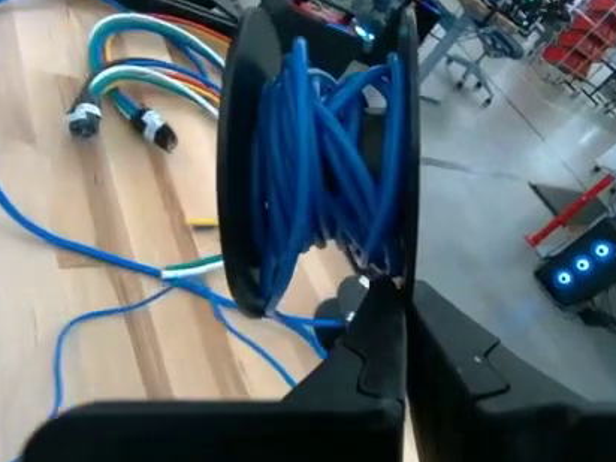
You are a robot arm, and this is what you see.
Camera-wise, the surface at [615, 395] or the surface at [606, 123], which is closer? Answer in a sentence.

Of the surface at [615, 395] and the surface at [606, 123], nearest the camera position is the surface at [615, 395].

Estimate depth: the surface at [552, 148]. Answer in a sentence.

The estimated depth of the surface at [552, 148] from the camera is 440 centimeters.

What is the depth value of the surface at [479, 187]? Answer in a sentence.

From the lens, the surface at [479, 187] is about 290 centimeters away.

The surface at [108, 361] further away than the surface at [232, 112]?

yes

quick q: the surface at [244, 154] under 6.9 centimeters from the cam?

no

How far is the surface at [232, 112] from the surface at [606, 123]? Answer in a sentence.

The distance from the surface at [232, 112] to the surface at [606, 123] is 652 centimeters.

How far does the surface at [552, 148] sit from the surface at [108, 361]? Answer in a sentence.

A string stretched from the surface at [108, 361] to the surface at [552, 148] would measure 488 centimeters.

